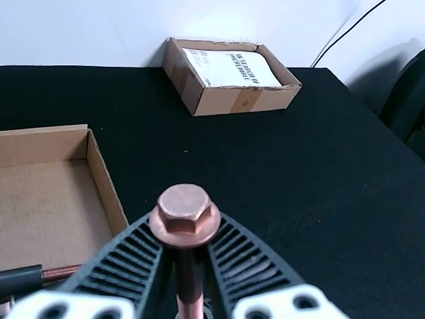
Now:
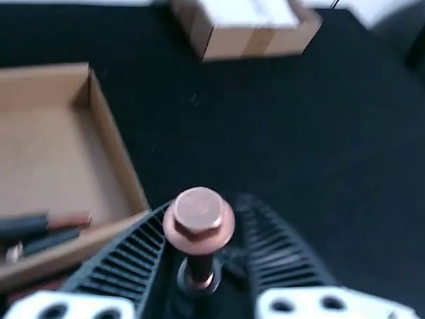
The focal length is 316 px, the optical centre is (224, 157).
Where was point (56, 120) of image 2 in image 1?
[54, 174]
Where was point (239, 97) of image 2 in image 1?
[228, 150]
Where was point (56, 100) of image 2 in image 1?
[55, 155]
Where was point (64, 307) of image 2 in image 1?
on the gripper
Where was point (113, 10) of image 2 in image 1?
[111, 72]
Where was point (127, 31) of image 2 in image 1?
[124, 91]
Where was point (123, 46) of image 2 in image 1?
[119, 105]
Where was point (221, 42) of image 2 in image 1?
[211, 101]
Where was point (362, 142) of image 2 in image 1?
[346, 192]
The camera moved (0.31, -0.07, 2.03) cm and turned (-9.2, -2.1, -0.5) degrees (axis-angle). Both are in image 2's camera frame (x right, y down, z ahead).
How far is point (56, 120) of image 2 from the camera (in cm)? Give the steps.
Same point in image 1: (54, 174)
Lens distortion: small
With the camera's turn undone = (54, 174) rotated by (9.2, 2.1, 0.5) degrees = (68, 122)
Parallax in x = 68 − 56 = 12 px
Pixels from centre = 68 − 224 = -156 px
Depth = (focal length × move right − pixels from centre × move ahead) / parallax = (316 × 0.31 − (-156) × 2.03) / 12 = (97.96 − (-316.68)) / 12 = 414.64 / 12 = 34.6 cm
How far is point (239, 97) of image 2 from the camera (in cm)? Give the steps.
Same point in image 1: (228, 150)
Lens distortion: small
With the camera's turn undone = (228, 150) rotated by (9.2, 2.1, 0.5) degrees = (240, 99)
Parallax in y = 99 − 97 = 2 px, too small to triangulate
Estimated depth ≈ 48.0 cm
